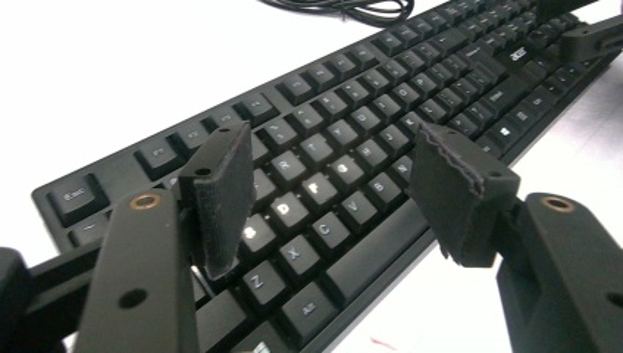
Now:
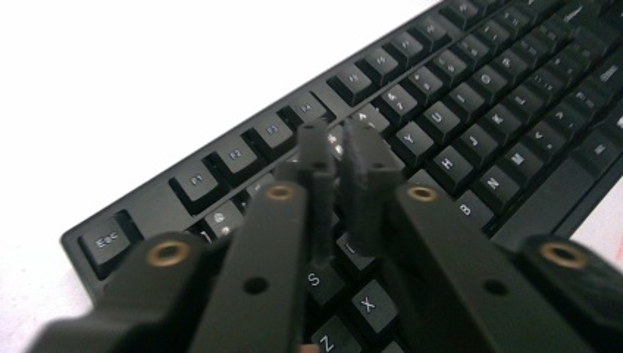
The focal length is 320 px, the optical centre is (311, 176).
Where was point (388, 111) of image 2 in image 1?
[323, 110]
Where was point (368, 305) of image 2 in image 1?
[294, 253]
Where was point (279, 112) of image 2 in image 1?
[234, 106]
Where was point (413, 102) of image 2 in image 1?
[343, 105]
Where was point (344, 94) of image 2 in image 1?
[288, 96]
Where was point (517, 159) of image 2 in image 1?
hidden
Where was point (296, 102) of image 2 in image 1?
[248, 99]
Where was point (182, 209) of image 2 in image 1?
[144, 174]
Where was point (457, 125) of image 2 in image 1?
[378, 124]
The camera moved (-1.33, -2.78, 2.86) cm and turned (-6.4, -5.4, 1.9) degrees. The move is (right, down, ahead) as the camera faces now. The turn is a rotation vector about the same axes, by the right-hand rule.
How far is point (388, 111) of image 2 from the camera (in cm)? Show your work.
Match in image 1: (323, 110)
Lens distortion: small
Corrected for the turn = (323, 110) rotated by (6.4, 5.4, -1.9) degrees = (351, 70)
Shift in y = 70 − 111 = -41 px
Pixels from centre = 70 − 176 = -106 px
Depth = (focal length × move down − pixels from centre × move ahead) ÷ shift = (320 × (-2.78) − (-106) × 2.86) ÷ (-41) = (-889.6 − (-303.16)) ÷ (-41) = -586.44 ÷ (-41) = 14.3 cm
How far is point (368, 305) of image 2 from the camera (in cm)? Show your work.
Match in image 1: (294, 253)
Lens distortion: small
Corrected for the turn = (294, 253) rotated by (6.4, 5.4, -1.9) degrees = (326, 216)
Shift in y = 216 − 305 = -89 px
Pixels from centre = 216 − 176 = 40 px
Depth = (focal length × move down − pixels from centre × move ahead) ÷ shift = (320 × (-2.78) − 40 × 2.86) ÷ (-89) = (-889.6 − 114.4) ÷ (-89) = -1004 ÷ (-89) = 11.3 cm
